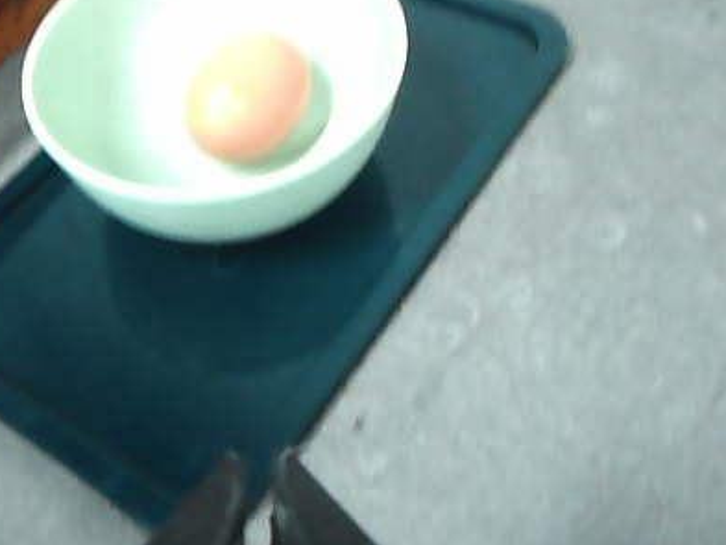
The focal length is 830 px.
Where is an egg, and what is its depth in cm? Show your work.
Location: (254, 111)
Opposite edges: (186, 117), (315, 82)
Span in pixels = sqrt((315 - 186)^2 + (117 - 82)^2) = 134 px
Actual span: about 5.0 cm
Depth = focal length * actual span / span in pixels = 830 * 5.0 / 134 = 31.0 cm
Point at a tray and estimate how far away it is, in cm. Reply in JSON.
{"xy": [139, 355], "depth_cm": 29.6}
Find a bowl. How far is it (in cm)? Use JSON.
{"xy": [115, 52], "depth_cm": 32.7}
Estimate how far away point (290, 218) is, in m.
0.283
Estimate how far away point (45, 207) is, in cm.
33.9
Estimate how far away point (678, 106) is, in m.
0.335
